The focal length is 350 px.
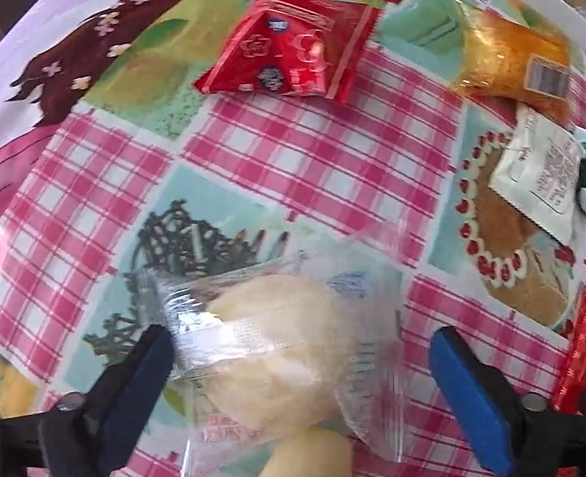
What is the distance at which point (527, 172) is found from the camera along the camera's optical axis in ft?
0.545

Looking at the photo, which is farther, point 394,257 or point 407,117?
point 407,117

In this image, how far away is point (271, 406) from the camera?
111 mm

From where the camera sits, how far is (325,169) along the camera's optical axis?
0.164m

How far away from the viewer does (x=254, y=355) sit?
115 millimetres

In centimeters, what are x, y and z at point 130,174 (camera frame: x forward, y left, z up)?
(15.3, 7.8, 3.0)

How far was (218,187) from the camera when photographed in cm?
15.7

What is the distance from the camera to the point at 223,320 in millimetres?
123

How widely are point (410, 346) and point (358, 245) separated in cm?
5.1

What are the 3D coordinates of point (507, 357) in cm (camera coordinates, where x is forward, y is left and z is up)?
(14.7, -10.9, -6.1)

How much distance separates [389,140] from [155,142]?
118mm

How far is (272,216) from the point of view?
0.155 meters

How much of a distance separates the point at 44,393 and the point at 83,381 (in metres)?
0.023

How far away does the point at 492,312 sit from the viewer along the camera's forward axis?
0.153 m

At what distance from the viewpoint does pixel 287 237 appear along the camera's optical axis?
0.501 ft

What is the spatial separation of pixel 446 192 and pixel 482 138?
52 millimetres

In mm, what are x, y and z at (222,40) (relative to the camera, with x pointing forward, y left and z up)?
(179, 41, 114)

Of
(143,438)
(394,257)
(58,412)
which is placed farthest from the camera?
(394,257)

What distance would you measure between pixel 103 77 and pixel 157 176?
79mm

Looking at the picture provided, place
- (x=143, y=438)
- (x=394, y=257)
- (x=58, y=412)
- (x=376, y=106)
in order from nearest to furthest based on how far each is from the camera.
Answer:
1. (x=58, y=412)
2. (x=143, y=438)
3. (x=394, y=257)
4. (x=376, y=106)

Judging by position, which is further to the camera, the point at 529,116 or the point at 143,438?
the point at 529,116

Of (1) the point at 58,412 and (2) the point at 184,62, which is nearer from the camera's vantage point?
(1) the point at 58,412

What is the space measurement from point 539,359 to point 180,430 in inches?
7.17
